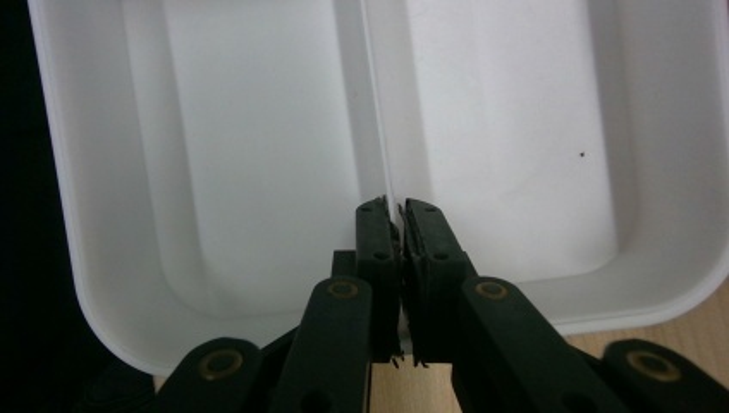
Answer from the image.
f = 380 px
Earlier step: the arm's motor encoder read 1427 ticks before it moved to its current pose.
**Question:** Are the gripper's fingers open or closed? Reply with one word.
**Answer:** Closed

**Question:** i need the depth for the tray @ (250, 129)
In mm, please.
**Answer:** approximately 171 millimetres

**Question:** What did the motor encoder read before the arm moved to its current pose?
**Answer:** 1427 ticks

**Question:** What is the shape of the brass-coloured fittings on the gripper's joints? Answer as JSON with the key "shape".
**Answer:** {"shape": "ring"}

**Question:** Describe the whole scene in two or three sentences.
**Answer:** A black two-fingered gripper reaches in from the bottom of the view over a white container split by a central divider. Both compartments look empty apart from a tiny dark speck in the right one. A light wood-coloured surface shows beneath the container, and the area at the far left is very dark.

